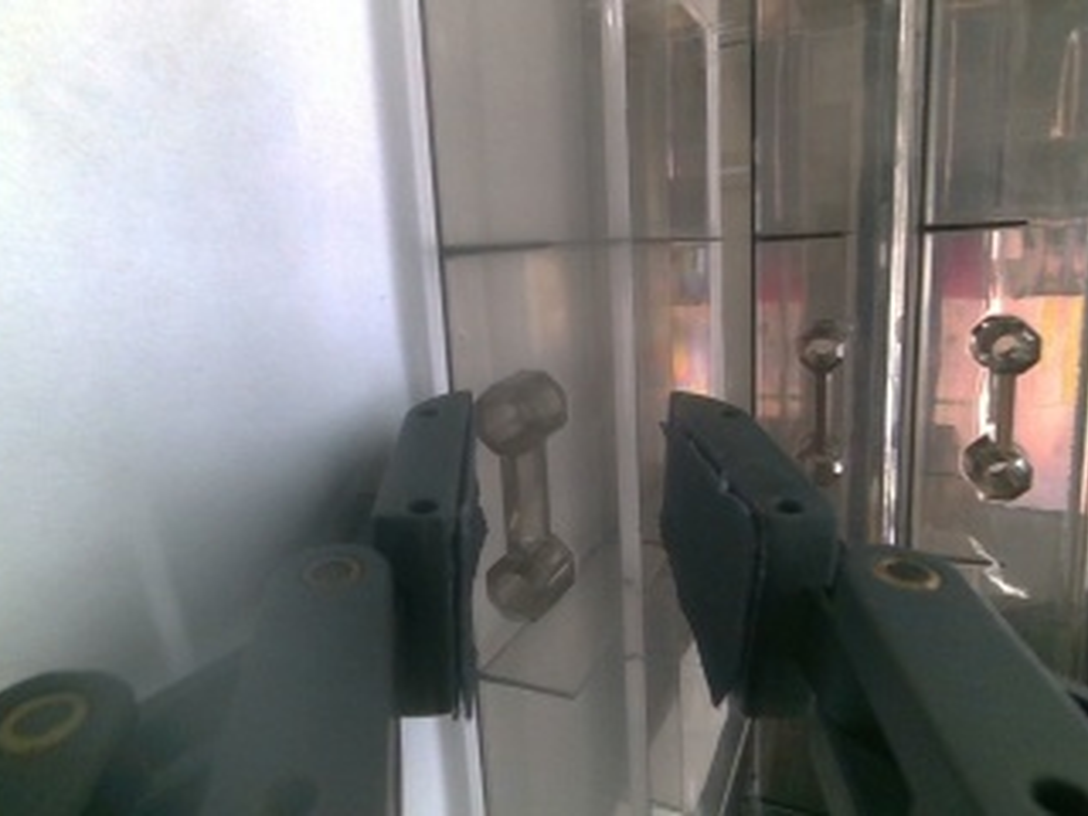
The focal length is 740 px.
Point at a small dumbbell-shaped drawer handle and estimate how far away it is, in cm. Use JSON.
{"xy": [1004, 348], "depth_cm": 14.4}
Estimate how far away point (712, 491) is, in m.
0.077
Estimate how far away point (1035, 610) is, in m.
0.152
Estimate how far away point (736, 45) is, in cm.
15.4
